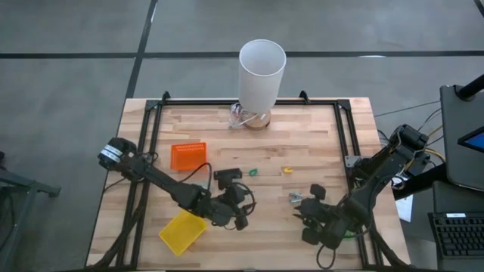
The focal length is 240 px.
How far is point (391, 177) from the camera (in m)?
0.632
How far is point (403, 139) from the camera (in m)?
0.679
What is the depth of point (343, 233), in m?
0.656
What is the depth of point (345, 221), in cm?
66.3
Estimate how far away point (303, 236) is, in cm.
74.6
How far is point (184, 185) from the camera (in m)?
0.707
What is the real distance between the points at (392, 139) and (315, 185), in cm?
27.1
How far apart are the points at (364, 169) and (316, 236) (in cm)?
31.7
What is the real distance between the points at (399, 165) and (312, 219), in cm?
27.9
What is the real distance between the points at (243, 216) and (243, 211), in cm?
2.4
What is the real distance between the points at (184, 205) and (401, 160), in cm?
60.2
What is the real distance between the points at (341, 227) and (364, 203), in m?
0.088
